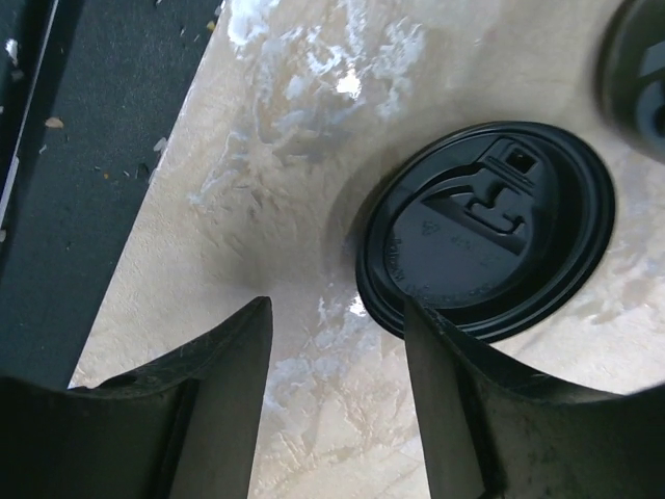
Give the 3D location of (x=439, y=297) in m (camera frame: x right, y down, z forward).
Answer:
(0.040, 0.017, 0.169)

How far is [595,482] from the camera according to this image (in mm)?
43

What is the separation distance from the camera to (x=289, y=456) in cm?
20.4

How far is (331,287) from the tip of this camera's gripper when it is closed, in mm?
14

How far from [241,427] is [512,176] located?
11.9 cm

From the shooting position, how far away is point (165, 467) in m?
0.063

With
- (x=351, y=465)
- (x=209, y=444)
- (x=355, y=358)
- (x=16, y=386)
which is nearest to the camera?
(x=16, y=386)

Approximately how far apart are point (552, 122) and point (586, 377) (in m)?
0.145

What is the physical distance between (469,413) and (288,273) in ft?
0.317

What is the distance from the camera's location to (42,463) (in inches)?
1.57

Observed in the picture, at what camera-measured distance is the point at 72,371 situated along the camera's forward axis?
16.0 cm

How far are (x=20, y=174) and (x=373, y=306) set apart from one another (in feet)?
0.401

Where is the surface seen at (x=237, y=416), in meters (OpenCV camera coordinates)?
(-0.025, 0.038, 0.098)

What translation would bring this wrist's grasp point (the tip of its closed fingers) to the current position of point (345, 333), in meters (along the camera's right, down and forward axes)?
(0.003, 0.015, 0.025)

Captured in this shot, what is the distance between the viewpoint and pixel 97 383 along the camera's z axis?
164 mm

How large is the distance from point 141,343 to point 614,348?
22.7 cm

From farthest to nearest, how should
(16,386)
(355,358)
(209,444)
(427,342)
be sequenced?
(355,358) > (427,342) > (209,444) > (16,386)

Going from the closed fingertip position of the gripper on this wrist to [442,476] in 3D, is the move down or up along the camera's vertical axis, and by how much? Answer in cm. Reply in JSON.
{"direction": "down", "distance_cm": 3.2}

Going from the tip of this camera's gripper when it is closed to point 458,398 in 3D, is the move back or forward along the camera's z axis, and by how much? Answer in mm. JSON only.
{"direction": "back", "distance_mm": 72}

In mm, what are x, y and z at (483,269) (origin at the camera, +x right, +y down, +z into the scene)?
(57, 6, 164)

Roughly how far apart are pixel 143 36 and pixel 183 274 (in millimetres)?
77

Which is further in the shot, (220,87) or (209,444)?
(220,87)

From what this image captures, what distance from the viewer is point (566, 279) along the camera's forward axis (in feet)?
0.517

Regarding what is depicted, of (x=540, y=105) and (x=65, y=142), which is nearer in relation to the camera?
(x=65, y=142)

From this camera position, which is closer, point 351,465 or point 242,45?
point 242,45

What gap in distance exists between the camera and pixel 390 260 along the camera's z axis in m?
0.154

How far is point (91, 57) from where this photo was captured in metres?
0.114
